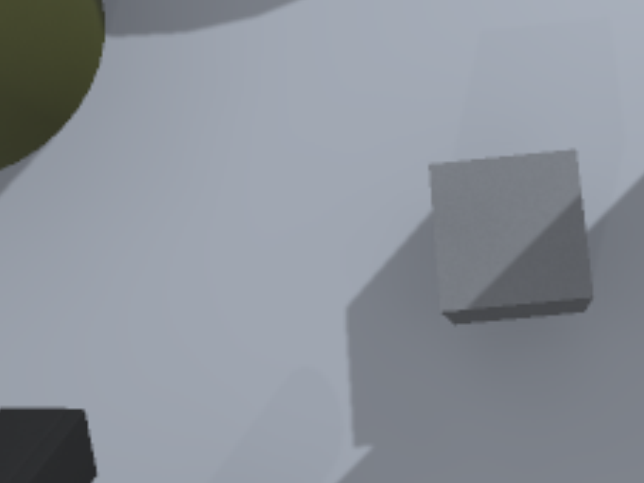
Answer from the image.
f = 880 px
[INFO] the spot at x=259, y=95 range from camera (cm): 19.2
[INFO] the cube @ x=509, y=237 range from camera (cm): 14.8
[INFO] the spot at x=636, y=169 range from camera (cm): 17.0
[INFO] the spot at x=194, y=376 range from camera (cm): 18.4
